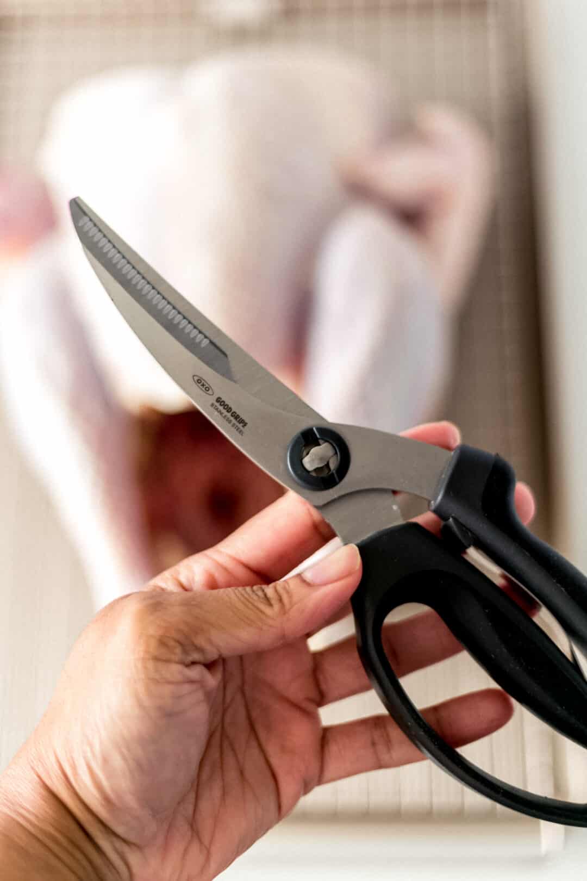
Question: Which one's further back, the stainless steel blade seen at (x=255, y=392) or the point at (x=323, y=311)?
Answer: The point at (x=323, y=311).

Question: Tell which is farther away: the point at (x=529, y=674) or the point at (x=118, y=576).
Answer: The point at (x=118, y=576).

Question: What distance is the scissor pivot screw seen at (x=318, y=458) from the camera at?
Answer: 389 millimeters.

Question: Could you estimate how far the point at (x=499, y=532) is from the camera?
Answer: 374 millimeters.

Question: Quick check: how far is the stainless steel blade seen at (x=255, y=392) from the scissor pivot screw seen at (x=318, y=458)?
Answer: 29 millimeters.

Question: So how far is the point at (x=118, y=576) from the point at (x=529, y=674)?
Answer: 202 millimeters.

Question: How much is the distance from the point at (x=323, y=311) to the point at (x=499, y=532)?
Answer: 185 millimeters.

